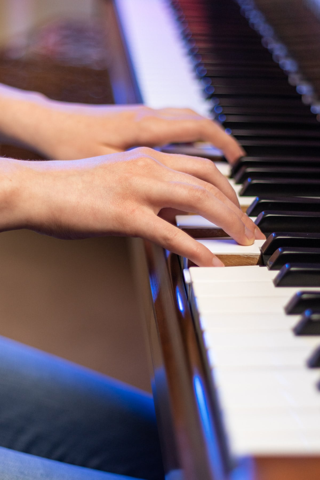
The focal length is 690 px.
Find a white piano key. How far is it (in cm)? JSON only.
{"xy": [258, 357], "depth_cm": 32.4}
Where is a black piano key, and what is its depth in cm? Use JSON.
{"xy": [265, 110], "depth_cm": 55.4}
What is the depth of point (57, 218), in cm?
40.7
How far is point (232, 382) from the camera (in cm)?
31.1
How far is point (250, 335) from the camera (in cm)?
33.5
